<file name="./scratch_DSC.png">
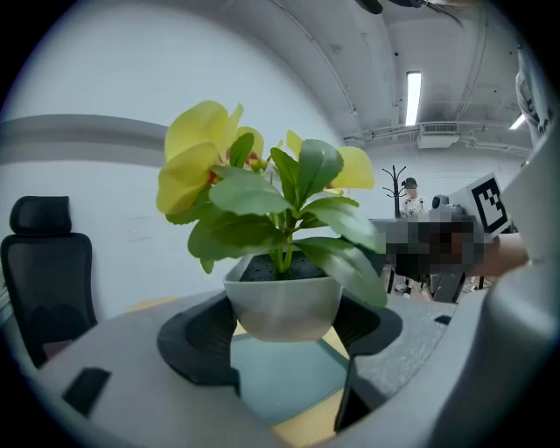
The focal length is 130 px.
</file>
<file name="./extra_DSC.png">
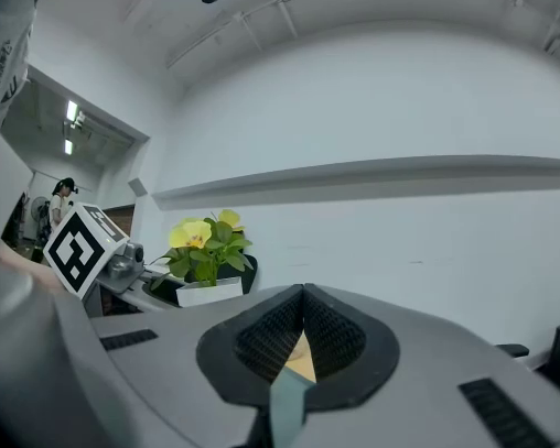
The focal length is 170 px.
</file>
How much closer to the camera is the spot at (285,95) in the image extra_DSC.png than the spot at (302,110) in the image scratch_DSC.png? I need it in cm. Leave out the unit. 33
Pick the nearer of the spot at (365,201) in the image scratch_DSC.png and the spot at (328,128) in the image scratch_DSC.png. spot at (328,128) in the image scratch_DSC.png
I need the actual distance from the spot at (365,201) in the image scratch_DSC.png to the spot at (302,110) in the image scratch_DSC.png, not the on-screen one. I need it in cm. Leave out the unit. 305
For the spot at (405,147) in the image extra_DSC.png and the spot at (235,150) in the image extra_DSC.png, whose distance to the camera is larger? spot at (235,150) in the image extra_DSC.png
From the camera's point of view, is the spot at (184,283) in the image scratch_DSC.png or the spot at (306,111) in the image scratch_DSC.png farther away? spot at (306,111) in the image scratch_DSC.png
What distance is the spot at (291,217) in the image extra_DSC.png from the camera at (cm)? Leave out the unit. 102
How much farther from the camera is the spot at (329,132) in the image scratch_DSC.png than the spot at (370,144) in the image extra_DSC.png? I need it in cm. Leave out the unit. 133
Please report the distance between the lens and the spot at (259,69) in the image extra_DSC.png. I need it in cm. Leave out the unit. 123
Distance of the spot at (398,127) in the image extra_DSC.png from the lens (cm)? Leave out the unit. 65
